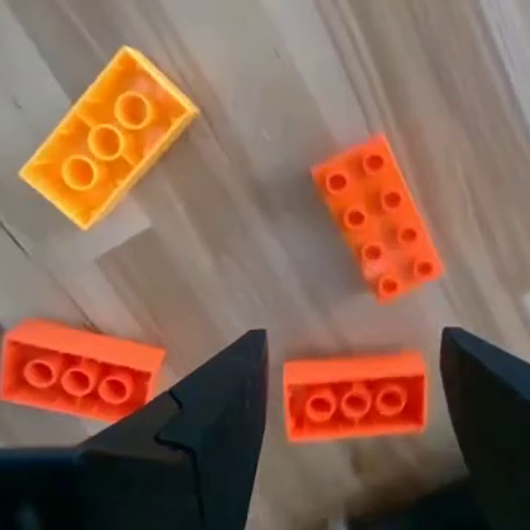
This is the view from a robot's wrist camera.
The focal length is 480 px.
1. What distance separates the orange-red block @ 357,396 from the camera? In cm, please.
22.2
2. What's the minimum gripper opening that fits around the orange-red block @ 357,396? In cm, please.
3.6
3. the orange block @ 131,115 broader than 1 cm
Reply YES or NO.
YES
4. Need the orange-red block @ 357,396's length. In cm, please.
6.4
